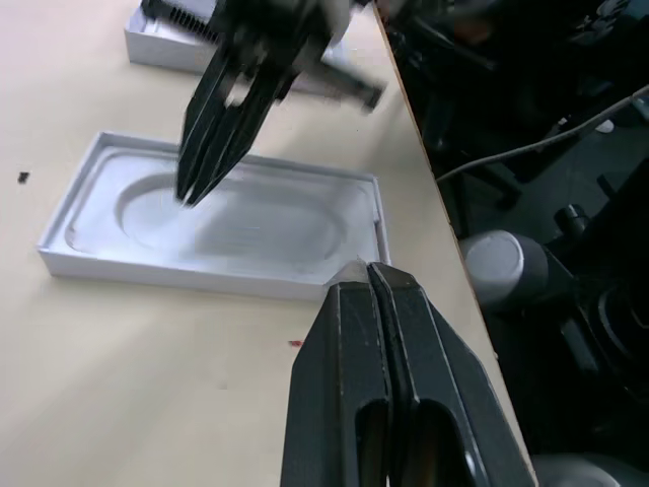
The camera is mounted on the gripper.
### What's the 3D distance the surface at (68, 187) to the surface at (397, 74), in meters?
0.312

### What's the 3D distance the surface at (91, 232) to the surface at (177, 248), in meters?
0.045

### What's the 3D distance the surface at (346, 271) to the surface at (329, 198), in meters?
0.179

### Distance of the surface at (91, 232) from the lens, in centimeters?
20.7

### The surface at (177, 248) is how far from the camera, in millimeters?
211

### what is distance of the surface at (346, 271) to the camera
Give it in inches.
3.4

